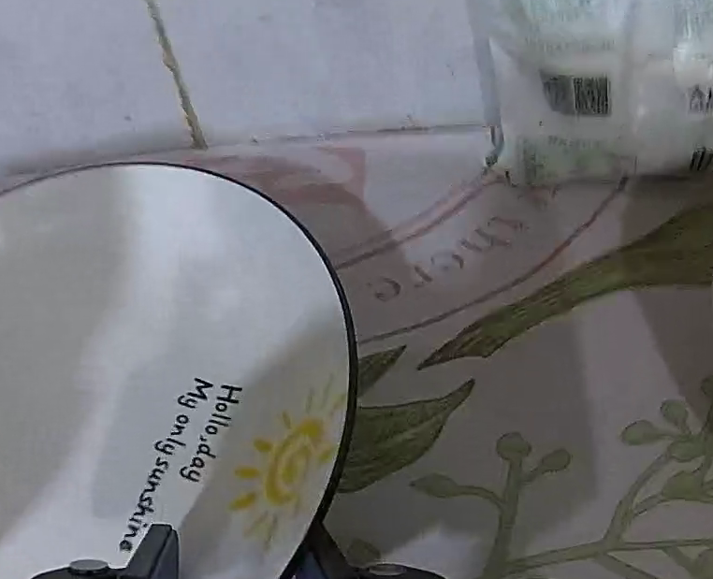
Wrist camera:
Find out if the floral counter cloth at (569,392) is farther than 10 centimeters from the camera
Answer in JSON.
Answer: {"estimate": true}
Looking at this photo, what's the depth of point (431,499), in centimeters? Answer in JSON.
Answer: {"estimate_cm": 17.4}
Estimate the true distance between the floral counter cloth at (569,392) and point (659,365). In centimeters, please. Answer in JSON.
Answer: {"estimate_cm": 3.0}
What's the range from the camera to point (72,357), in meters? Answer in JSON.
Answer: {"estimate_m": 0.196}
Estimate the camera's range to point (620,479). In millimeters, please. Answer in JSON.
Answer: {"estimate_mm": 170}
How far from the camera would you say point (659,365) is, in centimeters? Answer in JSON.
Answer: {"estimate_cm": 19.1}
